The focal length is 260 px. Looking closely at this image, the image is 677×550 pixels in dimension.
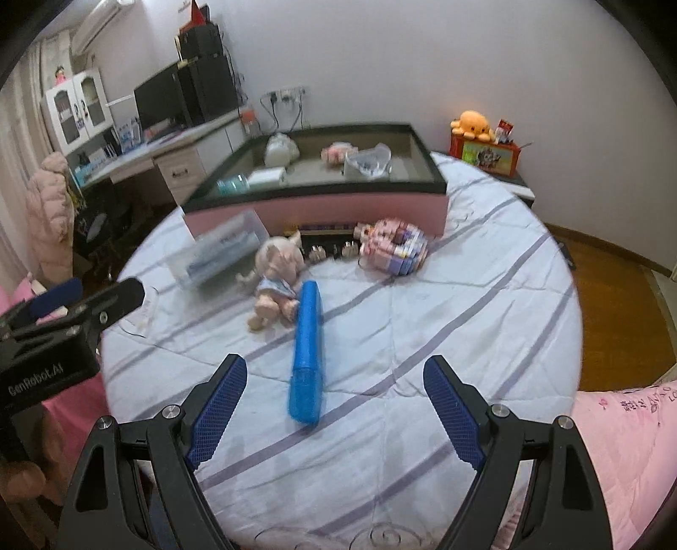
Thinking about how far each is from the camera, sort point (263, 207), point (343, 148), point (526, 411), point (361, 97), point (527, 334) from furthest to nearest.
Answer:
point (361, 97) → point (343, 148) → point (263, 207) → point (527, 334) → point (526, 411)

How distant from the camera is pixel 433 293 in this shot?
0.20m

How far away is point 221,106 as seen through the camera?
40.07 inches

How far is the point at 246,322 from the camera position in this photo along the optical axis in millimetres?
199

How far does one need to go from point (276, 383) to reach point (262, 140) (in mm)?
407

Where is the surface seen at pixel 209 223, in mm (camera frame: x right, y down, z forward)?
(-137, -74, 259)

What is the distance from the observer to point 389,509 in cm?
10.2

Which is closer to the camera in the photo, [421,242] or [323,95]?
[421,242]

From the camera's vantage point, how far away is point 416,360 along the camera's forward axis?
161 millimetres

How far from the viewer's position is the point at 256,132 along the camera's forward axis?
1.22m

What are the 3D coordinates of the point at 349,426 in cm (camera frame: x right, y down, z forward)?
(0.9, 8.0, 13.9)

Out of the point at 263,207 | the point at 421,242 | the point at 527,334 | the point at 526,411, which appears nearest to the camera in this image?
the point at 526,411

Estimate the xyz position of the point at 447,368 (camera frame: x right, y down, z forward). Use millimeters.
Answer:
(47, 32, 97)

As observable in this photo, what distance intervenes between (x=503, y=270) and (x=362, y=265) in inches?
5.17

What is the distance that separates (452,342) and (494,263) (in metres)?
0.10

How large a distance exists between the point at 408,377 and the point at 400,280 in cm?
8.4

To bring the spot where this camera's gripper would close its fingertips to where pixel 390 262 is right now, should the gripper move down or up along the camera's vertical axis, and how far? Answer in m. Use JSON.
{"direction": "up", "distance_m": 0.059}

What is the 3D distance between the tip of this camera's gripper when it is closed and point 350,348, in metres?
0.05

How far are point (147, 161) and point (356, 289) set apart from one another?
1.41m

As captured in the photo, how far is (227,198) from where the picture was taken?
23.6 centimetres

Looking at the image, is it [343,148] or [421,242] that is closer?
[421,242]

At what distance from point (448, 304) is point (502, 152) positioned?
1153 millimetres

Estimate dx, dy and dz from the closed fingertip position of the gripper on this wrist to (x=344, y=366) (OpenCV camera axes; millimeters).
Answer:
(6, 13, 38)

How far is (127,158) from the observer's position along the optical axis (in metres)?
1.08

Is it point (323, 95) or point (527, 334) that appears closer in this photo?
point (527, 334)

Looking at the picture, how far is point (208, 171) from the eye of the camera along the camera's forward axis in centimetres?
102.6

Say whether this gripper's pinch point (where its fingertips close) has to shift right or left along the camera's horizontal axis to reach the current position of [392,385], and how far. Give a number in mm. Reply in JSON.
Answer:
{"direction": "right", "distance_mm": 35}
